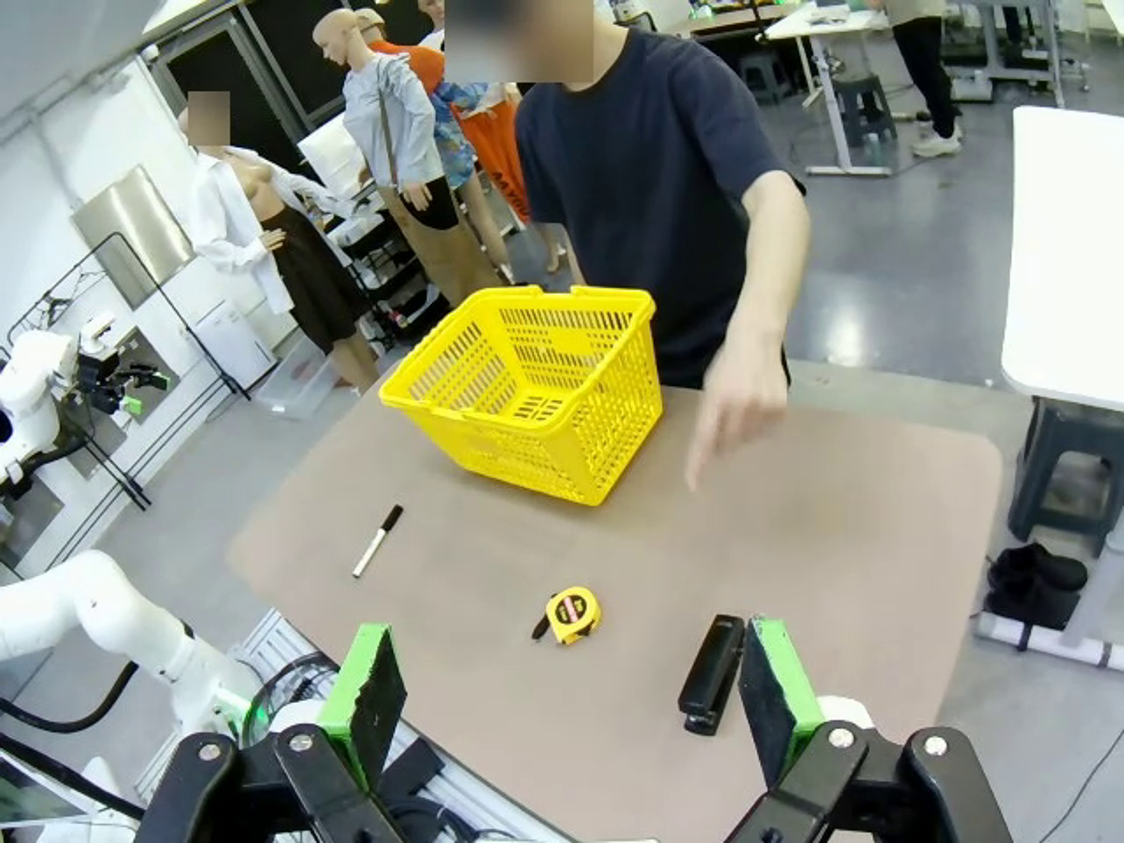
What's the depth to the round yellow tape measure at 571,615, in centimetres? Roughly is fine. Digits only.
70

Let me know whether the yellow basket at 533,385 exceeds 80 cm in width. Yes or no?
no

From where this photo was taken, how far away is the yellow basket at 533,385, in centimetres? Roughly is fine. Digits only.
106

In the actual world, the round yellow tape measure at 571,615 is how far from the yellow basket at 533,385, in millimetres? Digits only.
463

